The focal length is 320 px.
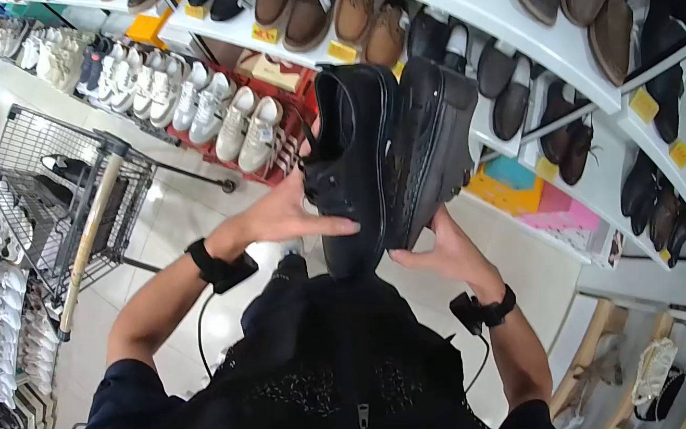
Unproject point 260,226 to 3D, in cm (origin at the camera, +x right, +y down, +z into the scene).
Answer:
(-9.6, 1.5, 36.7)

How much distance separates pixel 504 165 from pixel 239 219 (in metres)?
1.003

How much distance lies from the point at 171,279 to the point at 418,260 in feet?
1.009

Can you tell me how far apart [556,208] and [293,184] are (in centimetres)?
135.1

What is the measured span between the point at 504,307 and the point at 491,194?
1.061 metres

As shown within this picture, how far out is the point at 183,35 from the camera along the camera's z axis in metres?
0.968

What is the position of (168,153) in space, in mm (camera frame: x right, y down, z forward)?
(-849, -290, 1390)

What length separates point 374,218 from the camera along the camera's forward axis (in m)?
0.398

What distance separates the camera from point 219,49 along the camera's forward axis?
1222mm

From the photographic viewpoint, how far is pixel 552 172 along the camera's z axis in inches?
31.99

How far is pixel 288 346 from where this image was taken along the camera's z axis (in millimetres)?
326

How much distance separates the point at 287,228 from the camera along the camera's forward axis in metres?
0.363

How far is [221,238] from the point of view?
362 mm

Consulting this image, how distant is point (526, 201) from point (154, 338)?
1427 millimetres

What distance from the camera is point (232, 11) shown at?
2.420 ft

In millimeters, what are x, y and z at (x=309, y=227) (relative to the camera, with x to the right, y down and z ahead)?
(-38, 14, 360)

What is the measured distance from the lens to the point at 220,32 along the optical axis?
2.655 ft

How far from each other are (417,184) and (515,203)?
1197 mm
